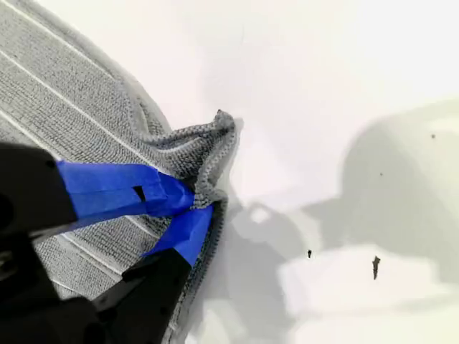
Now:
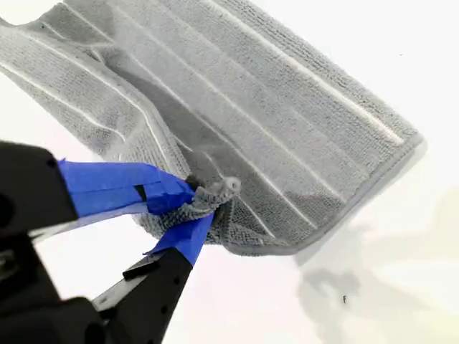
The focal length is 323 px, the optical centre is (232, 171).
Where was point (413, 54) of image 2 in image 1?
out of view
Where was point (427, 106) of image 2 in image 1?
out of view
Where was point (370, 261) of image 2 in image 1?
out of view
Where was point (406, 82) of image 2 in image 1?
out of view
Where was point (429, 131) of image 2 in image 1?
out of view
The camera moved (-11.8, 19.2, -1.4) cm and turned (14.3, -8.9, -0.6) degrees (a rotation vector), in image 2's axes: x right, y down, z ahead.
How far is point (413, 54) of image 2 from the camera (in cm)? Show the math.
Match in image 1: out of view, so can't triangulate
Estimated depth ≈ 16.3 cm
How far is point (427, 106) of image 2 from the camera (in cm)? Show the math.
Match in image 1: out of view, so can't triangulate
Estimated depth ≈ 16.2 cm
